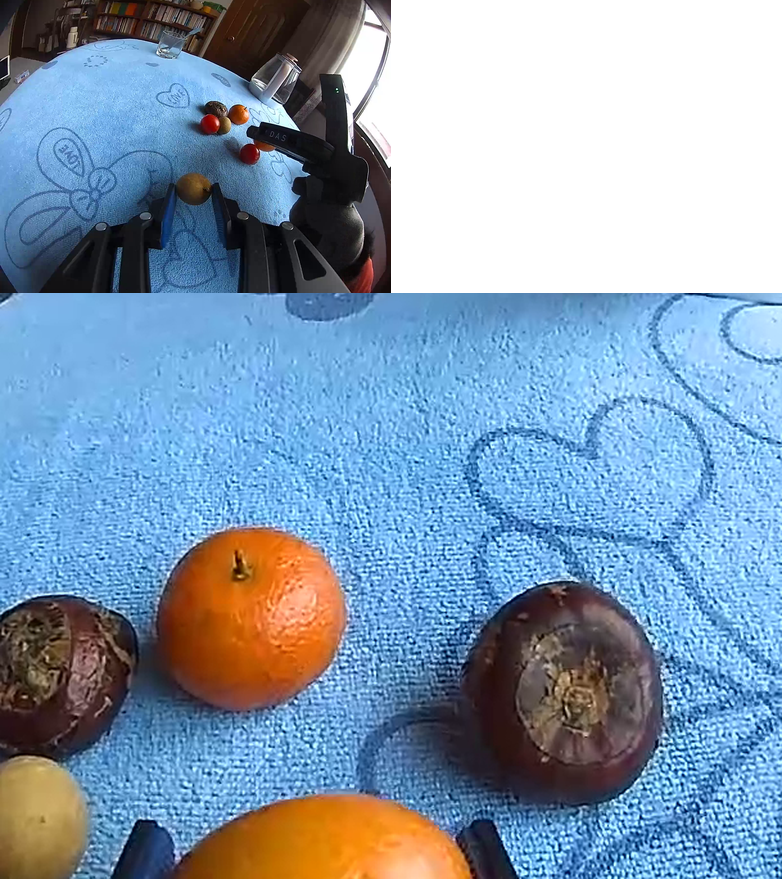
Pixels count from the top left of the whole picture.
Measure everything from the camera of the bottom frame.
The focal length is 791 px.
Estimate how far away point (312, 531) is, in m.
0.20
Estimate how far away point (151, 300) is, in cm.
31.1
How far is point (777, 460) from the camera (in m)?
0.20
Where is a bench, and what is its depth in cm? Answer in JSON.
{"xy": [446, 420], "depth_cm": 22.4}
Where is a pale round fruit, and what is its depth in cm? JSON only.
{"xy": [29, 828], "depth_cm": 13.9}
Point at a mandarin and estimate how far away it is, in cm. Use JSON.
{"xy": [253, 620], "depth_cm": 15.5}
